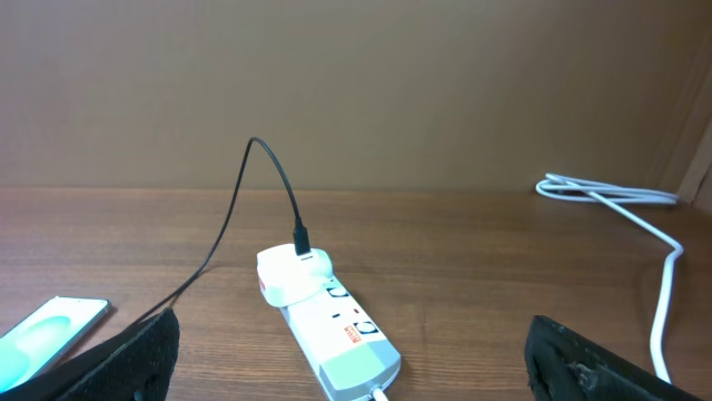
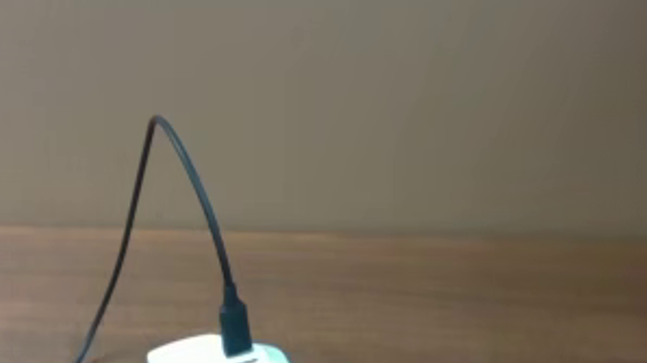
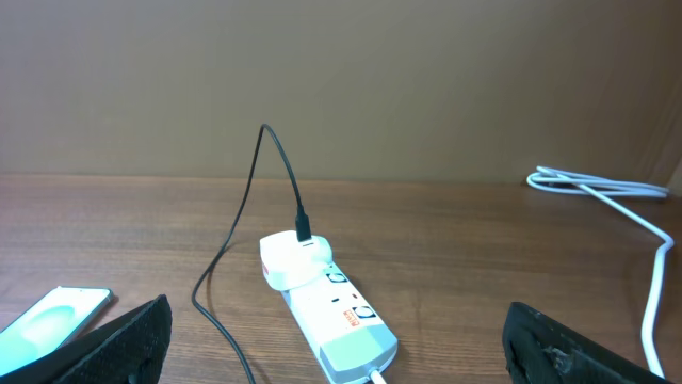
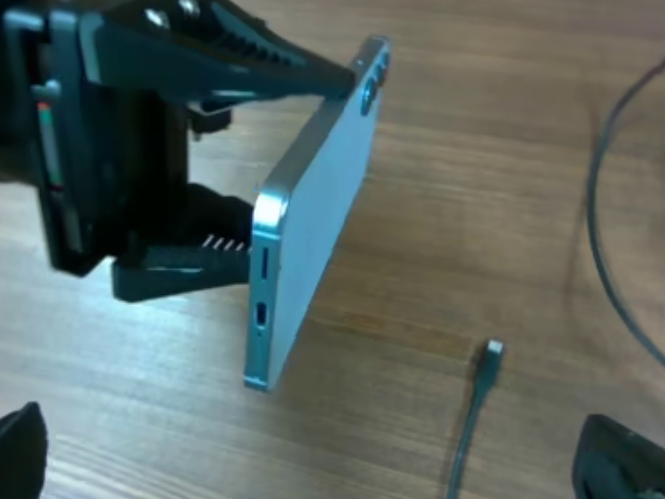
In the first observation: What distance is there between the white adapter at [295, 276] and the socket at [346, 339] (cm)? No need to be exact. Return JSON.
{"result_cm": 7}
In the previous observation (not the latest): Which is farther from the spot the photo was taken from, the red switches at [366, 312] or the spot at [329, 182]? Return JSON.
{"result": "spot at [329, 182]"}
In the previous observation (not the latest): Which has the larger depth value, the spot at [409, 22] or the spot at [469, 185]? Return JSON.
{"result": "spot at [469, 185]"}
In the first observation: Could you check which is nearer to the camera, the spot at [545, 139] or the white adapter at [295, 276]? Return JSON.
{"result": "white adapter at [295, 276]"}
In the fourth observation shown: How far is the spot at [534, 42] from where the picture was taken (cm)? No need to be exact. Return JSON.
{"result_cm": 43}
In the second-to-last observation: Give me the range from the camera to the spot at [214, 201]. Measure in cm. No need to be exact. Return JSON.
{"result_cm": 57}
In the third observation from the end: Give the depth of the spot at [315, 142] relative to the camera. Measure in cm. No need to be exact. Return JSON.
{"result_cm": 62}
